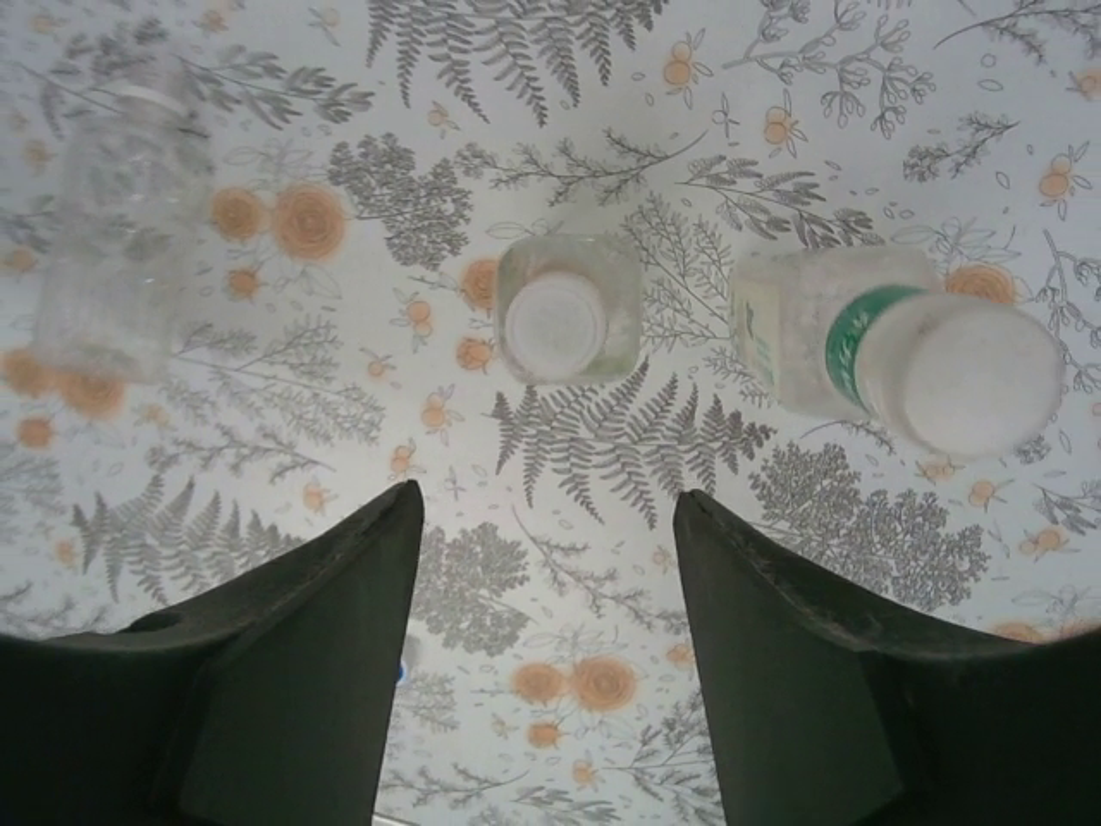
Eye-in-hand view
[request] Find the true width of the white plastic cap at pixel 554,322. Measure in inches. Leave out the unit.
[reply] 1.3
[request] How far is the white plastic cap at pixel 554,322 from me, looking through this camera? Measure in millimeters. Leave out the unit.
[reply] 214
